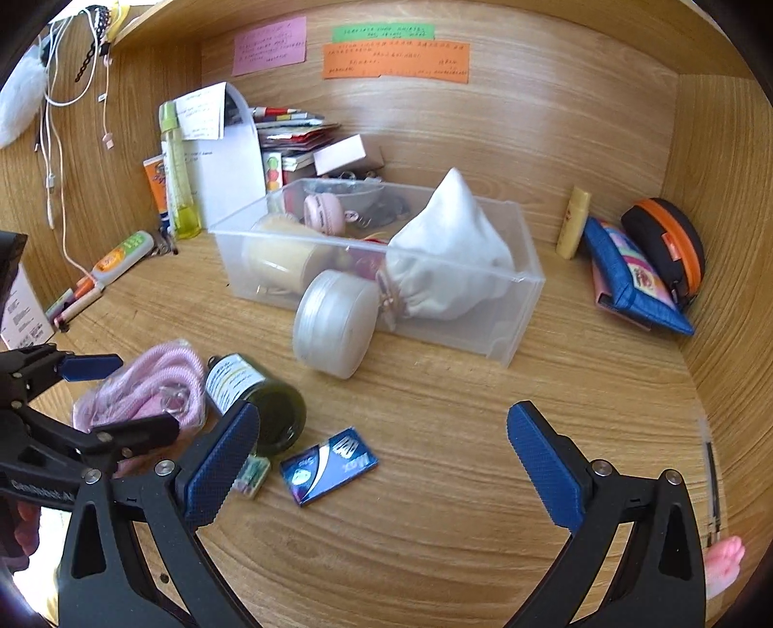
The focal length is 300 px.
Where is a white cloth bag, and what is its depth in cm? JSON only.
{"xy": [449, 251], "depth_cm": 18.8}
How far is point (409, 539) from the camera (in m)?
0.115
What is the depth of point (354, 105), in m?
0.343
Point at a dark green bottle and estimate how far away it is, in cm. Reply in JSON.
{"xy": [256, 395], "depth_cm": 13.0}
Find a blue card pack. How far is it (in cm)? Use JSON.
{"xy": [328, 466], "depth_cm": 13.9}
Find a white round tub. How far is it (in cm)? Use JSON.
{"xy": [333, 323], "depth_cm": 15.6}
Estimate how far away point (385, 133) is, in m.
0.361
